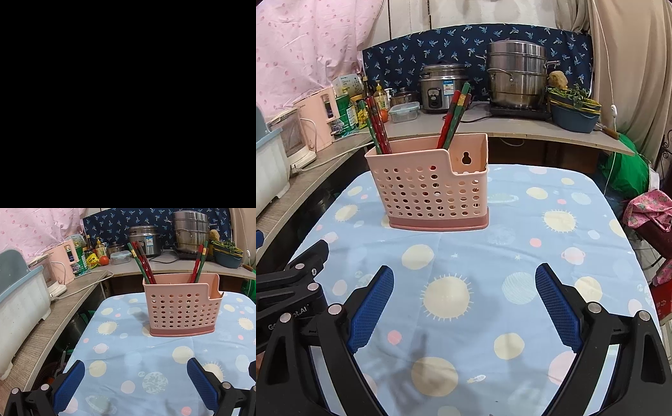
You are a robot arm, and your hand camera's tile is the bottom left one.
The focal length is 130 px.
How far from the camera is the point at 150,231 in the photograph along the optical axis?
0.79 metres

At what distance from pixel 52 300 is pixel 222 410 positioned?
0.59 metres

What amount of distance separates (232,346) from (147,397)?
0.24 meters

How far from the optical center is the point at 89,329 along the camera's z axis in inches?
16.07

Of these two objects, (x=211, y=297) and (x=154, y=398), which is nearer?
(x=154, y=398)

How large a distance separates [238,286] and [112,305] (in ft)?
3.01

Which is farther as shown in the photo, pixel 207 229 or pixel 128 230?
pixel 128 230

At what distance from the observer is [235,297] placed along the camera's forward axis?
38.8 centimetres

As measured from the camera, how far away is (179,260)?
76.4 cm

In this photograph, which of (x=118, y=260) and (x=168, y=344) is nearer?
(x=168, y=344)

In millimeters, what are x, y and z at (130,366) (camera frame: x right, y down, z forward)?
(4, 123, 267)

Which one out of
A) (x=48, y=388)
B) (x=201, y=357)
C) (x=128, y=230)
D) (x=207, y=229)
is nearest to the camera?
(x=48, y=388)

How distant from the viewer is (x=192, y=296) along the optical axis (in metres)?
0.24

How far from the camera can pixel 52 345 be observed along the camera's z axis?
0.30m

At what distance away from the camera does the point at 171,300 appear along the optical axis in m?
0.26

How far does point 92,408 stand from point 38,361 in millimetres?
173

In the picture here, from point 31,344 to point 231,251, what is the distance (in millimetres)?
1068

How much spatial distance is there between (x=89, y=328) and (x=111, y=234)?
1087mm

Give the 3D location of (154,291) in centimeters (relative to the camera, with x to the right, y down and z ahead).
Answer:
(5.5, -4.2, 25.3)

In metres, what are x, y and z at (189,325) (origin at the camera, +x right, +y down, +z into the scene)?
(0.154, 0.031, 0.284)

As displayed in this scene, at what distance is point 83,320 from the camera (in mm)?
678

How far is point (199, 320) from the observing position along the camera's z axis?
10.69 inches

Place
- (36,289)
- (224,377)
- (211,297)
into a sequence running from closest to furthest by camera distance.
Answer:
(224,377) < (211,297) < (36,289)
